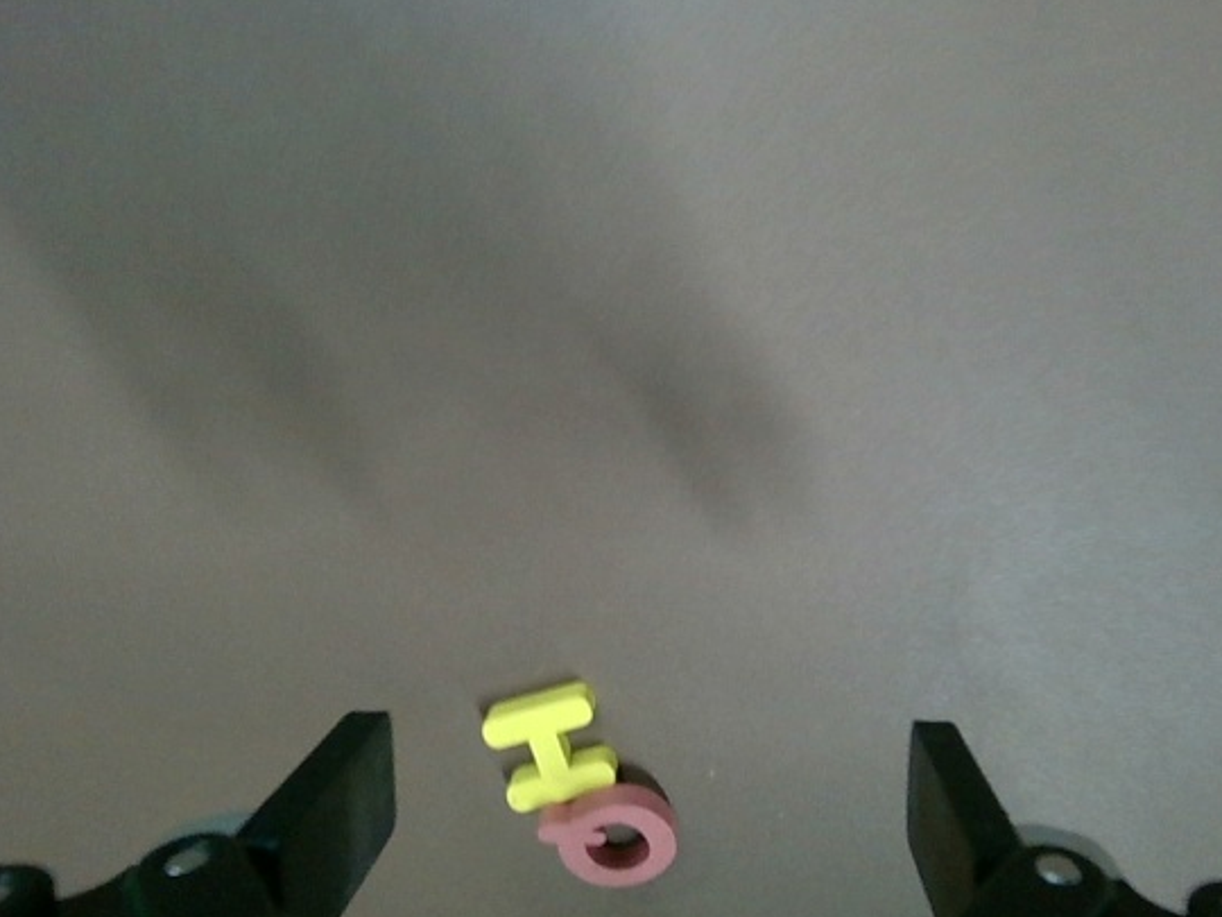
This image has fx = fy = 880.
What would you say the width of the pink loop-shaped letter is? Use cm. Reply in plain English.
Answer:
The estimated width of the pink loop-shaped letter is 3.3cm.
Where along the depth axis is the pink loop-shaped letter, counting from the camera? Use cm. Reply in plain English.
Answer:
In camera coordinates, the pink loop-shaped letter has a depth of 23.7cm.
